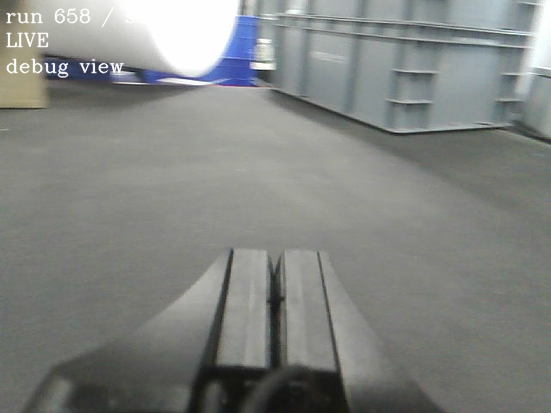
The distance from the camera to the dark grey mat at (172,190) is 21.6 inches.
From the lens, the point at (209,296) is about 3.4 inches away.
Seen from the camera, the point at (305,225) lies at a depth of 19.0 inches.
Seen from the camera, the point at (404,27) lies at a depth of 33.7 inches.
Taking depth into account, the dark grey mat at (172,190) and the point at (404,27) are 23.6 inches apart.
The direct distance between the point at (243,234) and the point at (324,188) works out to 7.7 inches.
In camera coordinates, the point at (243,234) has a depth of 17.7 inches.
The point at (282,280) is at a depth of 3.7 inches.
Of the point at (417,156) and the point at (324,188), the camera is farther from the point at (417,156).
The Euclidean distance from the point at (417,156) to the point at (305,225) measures 15.3 inches.
